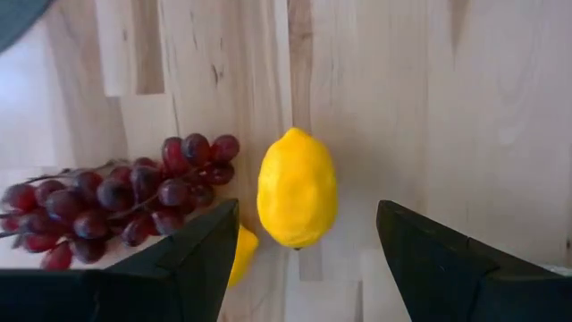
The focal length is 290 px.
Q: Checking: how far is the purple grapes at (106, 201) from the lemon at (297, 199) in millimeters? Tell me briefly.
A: Just about 111 mm.
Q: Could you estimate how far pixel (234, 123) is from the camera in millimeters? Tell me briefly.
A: 196 mm, roughly.
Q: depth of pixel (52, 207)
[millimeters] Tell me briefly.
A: 170 mm or so.
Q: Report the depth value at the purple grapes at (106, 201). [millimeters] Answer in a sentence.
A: The depth is 167 mm.
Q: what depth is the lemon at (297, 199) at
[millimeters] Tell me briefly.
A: 151 mm or so.
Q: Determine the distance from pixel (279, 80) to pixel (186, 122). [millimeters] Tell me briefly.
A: 70 mm
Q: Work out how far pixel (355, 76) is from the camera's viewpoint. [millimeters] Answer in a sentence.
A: That's 187 mm.
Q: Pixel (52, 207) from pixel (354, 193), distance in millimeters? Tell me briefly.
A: 187 mm
